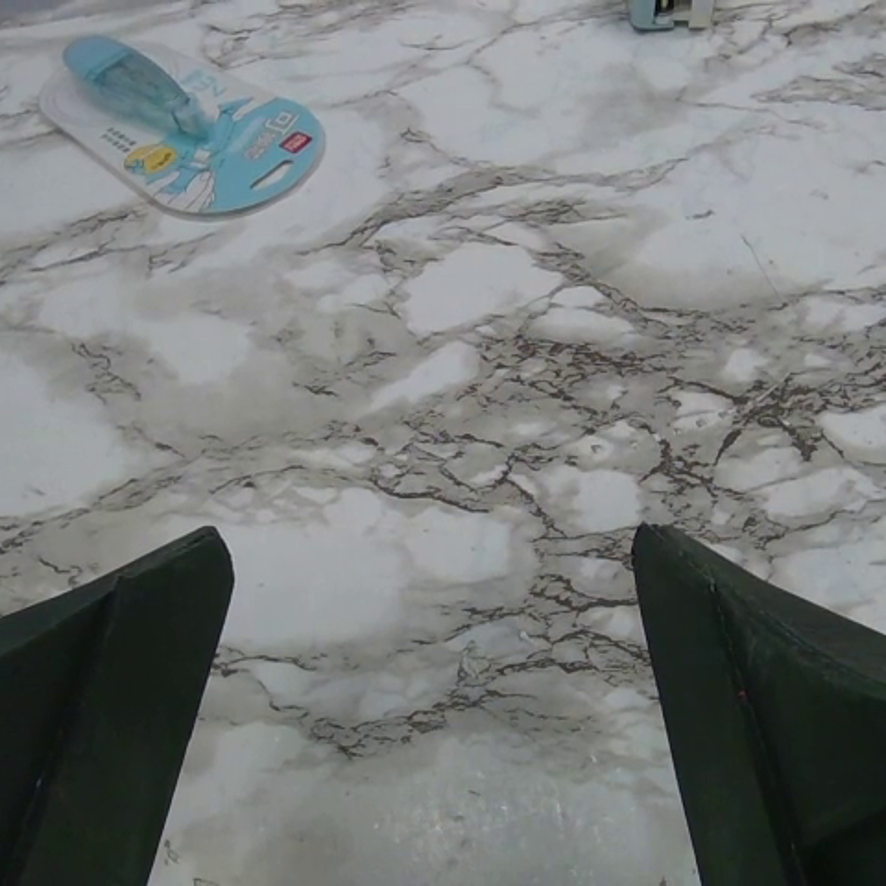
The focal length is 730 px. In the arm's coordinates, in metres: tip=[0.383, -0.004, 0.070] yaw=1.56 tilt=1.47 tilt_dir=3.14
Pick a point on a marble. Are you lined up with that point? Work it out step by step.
Marble: at (600, 277)
Spot straight below the gripper: (459, 640)
Offset right in the picture ≈ 0.053 m
Offset up in the picture ≈ 0.131 m
Picture right, in the arm's axes = (cos(yaw), sin(yaw)) = (cos(1.56), sin(1.56)) = (0.011, 1.000)
Picture up, in the arm's axes = (-sin(yaw), cos(yaw)) = (-1.000, 0.011)
Move = offset right × picture right + offset up × picture up = 0.053 × (0.011, 1.000) + 0.131 × (-1.000, 0.011) = (-0.130, 0.054) m
Goal = tip + move = (0.383, -0.004) + (-0.130, 0.054) = (0.253, 0.050) m
Distance to move = √((-0.130)² + 0.054²) = 0.141 m
Lined up (within 0.02 m)? 0.141 ≥ 0.02, so no
